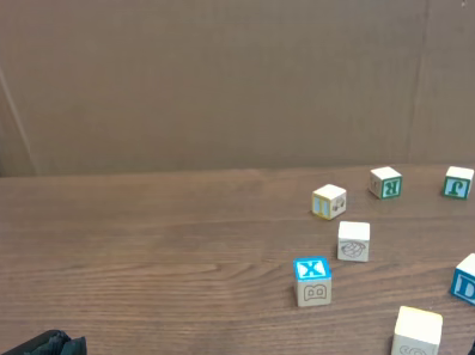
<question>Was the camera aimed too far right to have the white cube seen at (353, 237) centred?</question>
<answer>no</answer>
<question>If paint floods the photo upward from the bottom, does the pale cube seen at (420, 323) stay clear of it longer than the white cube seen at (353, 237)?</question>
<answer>no</answer>
